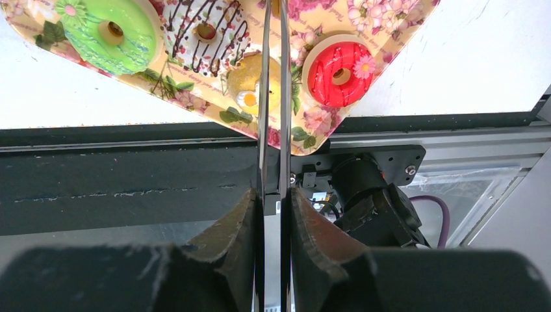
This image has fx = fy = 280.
If you scanned the image starting at its right edge, which would you reach last, the green donut at (112, 36) or the red donut at (345, 58)?
=> The green donut
Splitting the photo down the middle, which half would be wrong to throw away if the green donut at (112, 36) is needed, left or right?
=> Left
In the camera view, which side of the red donut at (345, 58), right or left, faces toward the gripper?
=> Left
